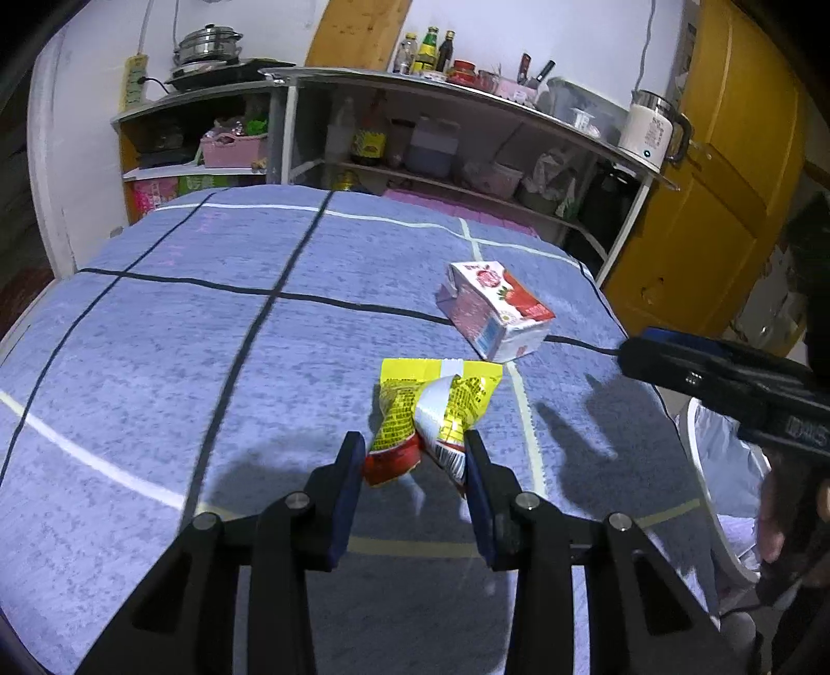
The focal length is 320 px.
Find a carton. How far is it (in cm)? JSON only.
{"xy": [493, 311], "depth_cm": 19.7}
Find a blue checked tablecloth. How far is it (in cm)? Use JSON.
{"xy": [207, 338], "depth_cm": 17.1}
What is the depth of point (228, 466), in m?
0.124
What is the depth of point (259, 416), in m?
0.146
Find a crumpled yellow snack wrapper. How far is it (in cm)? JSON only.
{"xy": [430, 409], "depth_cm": 10.8}
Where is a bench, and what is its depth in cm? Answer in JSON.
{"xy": [155, 338], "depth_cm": 16.0}
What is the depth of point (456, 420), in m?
0.108
